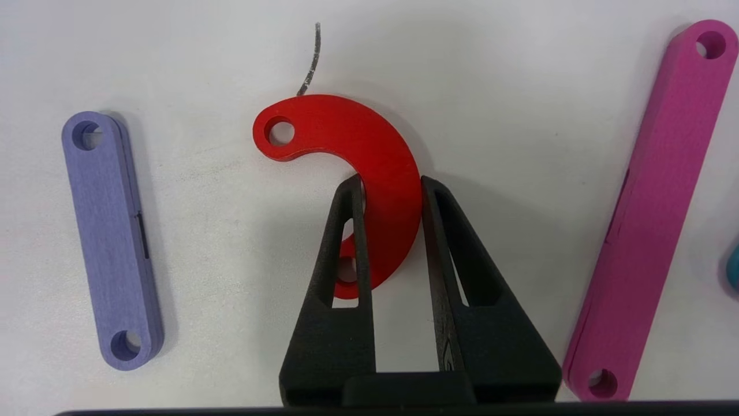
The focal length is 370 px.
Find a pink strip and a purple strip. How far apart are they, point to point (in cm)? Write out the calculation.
Pink strip: pixel (649, 214), depth: about 11.5 cm
Purple strip: pixel (112, 240), depth: about 12.3 cm
Difference in the image plane: about 17.3 cm
Depth difference = 12.3 - 11.5 = 0.8 cm
Total distance = sqrt(difference in the image plane^2 + depth difference^2) = sqrt(17.3^2 + 0.8^2) = 17.3 cm
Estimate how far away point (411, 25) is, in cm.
12.6
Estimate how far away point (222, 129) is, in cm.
12.9
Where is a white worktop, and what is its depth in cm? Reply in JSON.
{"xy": [231, 243], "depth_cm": 12.8}
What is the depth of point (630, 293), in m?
0.113
